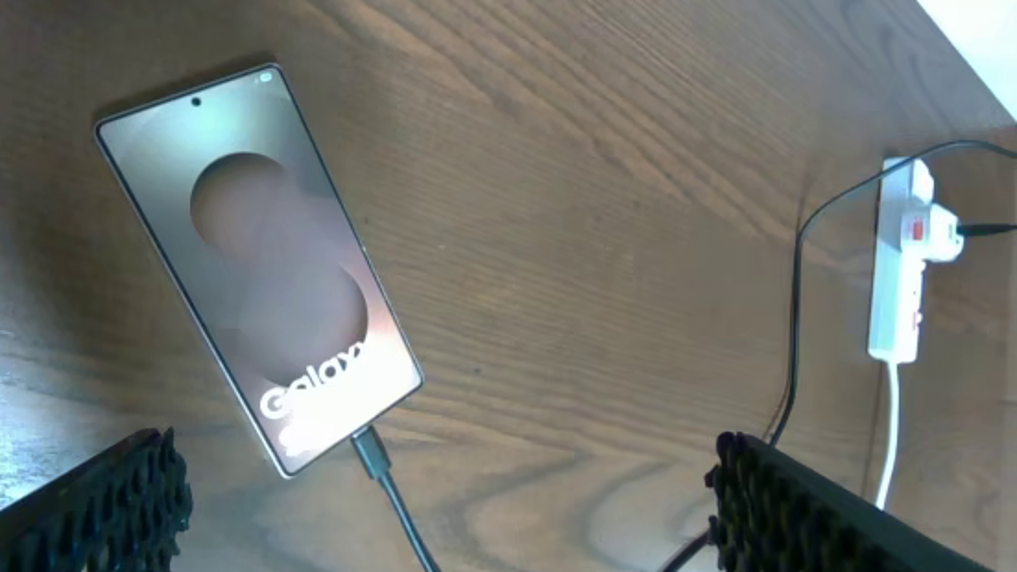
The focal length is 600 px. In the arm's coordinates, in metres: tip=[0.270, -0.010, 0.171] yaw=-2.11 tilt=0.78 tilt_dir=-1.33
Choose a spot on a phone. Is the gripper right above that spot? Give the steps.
Phone: at (211, 154)
Where the gripper would land: (201, 355)
Offset right in the picture ≈ -0.001 m
Offset up in the picture ≈ 0.082 m
Picture right, in the arm's axes = (cos(yaw), sin(yaw)) = (cos(-2.11), sin(-2.11)) = (-0.513, -0.858)
Picture up, in the arm's axes = (-sin(yaw), cos(yaw)) = (0.858, -0.513)
Move = offset right * picture right + offset up * picture up = -0.001 * (-0.513, -0.858) + 0.082 * (0.858, -0.513) = (0.071, -0.041) m
Target = tip + move = (0.270, -0.010) + (0.071, -0.041) = (0.341, -0.051) m
Distance to move = sqrt(0.071^2 + (-0.041)^2) = 0.082 m
Lined up (within 0.02 m)? 0.082 >= 0.02, so no
